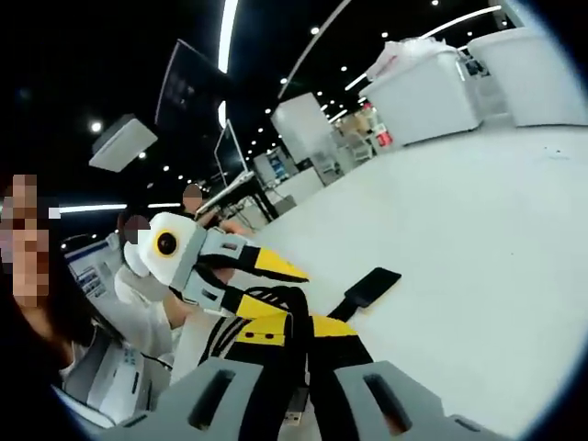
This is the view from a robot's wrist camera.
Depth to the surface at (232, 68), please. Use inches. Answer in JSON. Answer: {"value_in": 89.1}
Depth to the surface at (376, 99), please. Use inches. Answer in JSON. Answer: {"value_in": 22.8}
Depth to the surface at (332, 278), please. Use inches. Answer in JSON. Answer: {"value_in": 8.0}
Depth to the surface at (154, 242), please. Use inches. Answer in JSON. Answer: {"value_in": 5.6}
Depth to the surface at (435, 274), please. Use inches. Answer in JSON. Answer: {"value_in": 5.0}
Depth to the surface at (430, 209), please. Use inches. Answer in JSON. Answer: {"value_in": 8.2}
